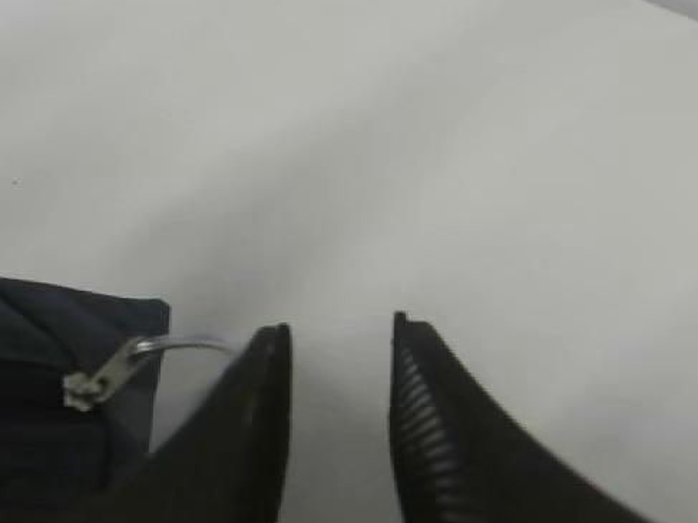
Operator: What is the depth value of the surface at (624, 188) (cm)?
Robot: Around 28.5 cm.
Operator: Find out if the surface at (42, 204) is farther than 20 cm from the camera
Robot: Yes.
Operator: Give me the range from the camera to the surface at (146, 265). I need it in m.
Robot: Around 0.332 m.
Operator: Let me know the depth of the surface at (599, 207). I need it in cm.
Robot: Around 28.3 cm.
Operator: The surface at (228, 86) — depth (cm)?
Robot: Around 39.6 cm.
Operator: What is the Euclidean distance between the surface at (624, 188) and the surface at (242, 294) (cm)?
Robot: Around 16.5 cm.
